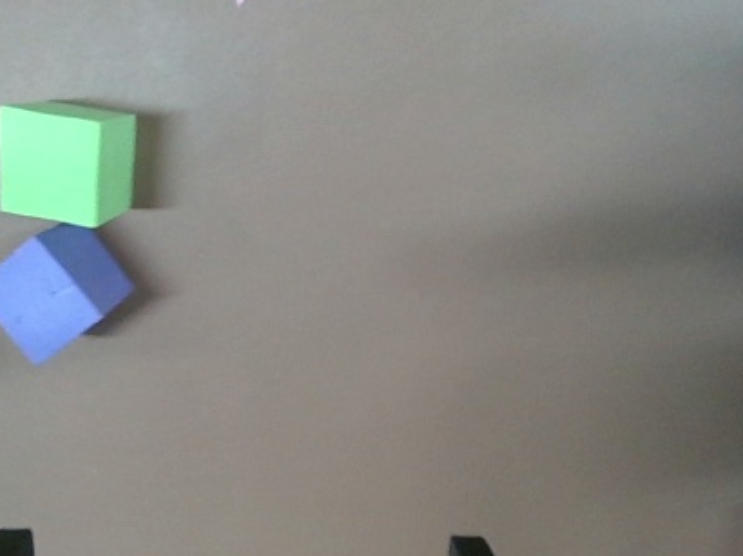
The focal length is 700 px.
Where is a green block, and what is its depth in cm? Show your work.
Location: (66, 153)
Endpoints: (0, 161), (132, 167)
Size in pixels = √((132 - 0)² + (167 - 161)²) = 132 px
Actual size ≈ 7.6 cm
Distance from the camera = focal length × actual size / size in pixels = 700 × 7.6 / 132 = 40.3 cm
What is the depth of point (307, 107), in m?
0.418
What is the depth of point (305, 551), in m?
0.523
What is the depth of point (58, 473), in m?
0.533
